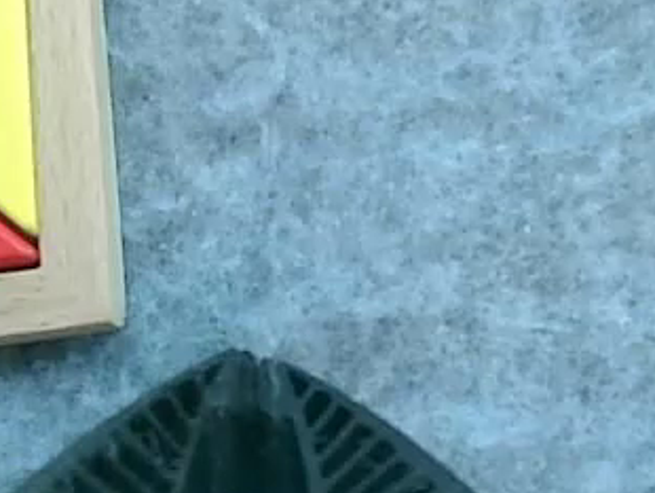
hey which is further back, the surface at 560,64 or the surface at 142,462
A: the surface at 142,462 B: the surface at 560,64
B

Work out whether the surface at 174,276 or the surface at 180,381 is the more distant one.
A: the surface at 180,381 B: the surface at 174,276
B

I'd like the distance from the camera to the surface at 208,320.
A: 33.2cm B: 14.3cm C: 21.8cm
B

